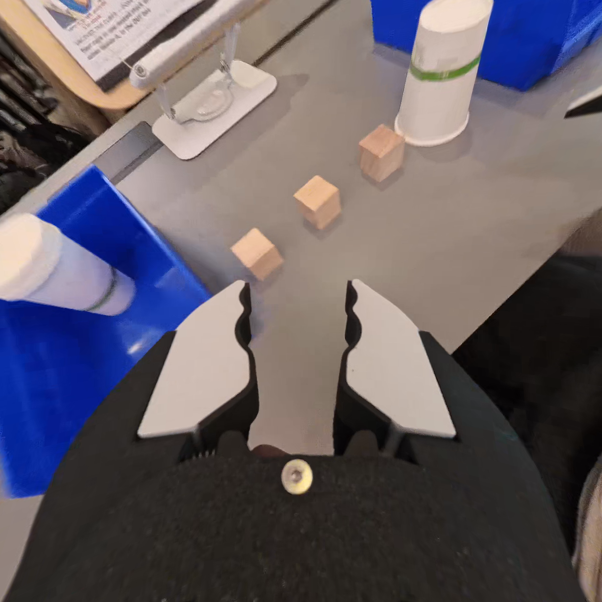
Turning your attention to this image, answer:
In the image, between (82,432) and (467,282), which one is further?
(467,282)

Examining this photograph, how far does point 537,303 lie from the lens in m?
0.378

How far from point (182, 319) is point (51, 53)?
1.083 feet

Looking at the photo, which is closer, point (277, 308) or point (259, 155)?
point (277, 308)

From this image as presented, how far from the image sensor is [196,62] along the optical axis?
0.552 meters

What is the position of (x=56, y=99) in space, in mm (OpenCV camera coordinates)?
(-2329, -1919, 2410)

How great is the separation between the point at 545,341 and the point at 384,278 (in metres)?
0.275

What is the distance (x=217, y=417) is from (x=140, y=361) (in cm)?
3.4

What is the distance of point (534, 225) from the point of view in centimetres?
26.2

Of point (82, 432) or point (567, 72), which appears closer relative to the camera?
point (82, 432)

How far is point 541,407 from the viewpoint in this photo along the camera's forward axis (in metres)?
0.330

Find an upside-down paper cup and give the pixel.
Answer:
(438, 75)

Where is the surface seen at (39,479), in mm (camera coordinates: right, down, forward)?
(-219, 150, 211)

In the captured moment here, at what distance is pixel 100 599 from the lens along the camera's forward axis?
3.6 cm

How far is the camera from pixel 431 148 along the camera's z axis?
12.82 inches

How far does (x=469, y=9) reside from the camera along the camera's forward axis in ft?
0.780

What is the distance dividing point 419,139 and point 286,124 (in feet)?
0.695

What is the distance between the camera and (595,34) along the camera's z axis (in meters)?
0.287
